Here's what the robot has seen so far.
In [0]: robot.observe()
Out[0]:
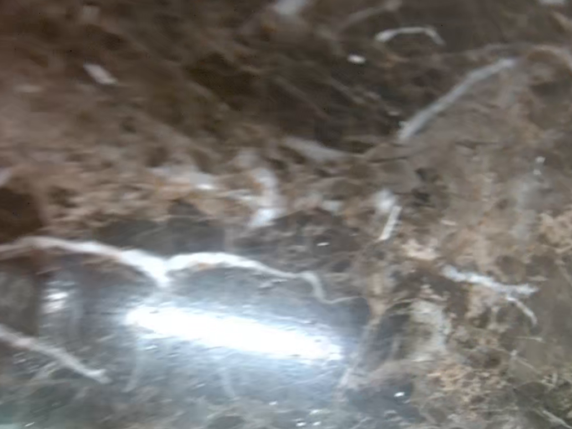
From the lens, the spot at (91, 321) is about 0.117 m away.
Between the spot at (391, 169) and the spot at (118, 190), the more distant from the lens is the spot at (391, 169).
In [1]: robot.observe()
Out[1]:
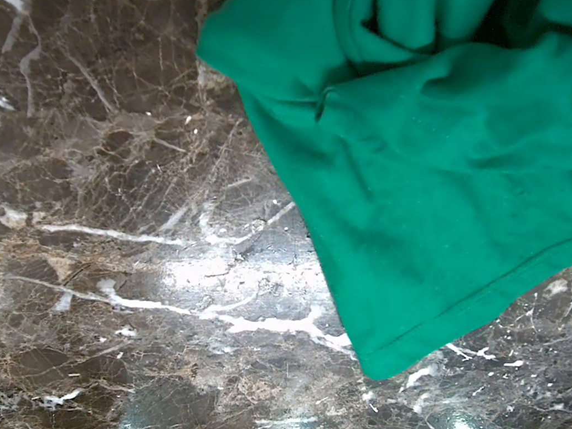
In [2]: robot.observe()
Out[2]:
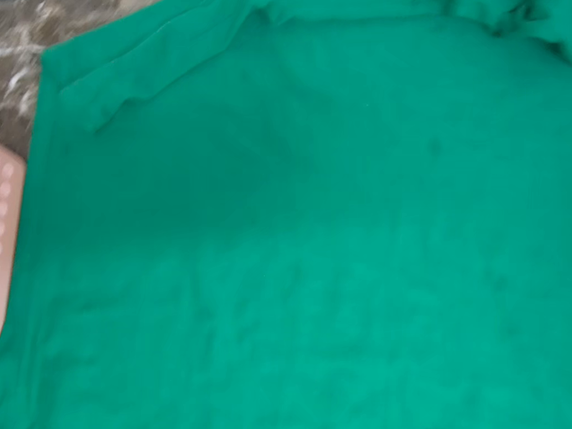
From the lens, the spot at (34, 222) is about 0.278 m away.
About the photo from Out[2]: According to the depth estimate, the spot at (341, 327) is 0.250 m from the camera.
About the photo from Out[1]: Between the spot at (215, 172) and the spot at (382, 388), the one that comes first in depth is the spot at (215, 172).
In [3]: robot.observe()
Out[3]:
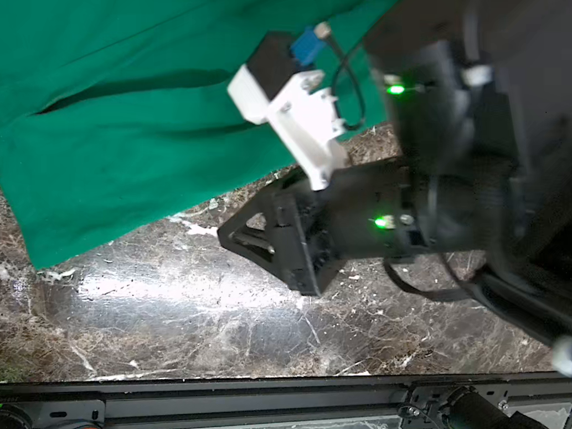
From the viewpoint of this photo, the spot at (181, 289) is 0.376 m away.
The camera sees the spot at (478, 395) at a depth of 0.569 m.
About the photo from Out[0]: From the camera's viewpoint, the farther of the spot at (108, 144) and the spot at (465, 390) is the spot at (465, 390).
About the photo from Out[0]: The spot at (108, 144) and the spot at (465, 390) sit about 0.181 m from each other.
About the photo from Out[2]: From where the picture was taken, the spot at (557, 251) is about 0.258 m away.
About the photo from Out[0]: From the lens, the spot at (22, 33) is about 0.089 m away.
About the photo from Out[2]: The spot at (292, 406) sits 0.240 m from the camera.
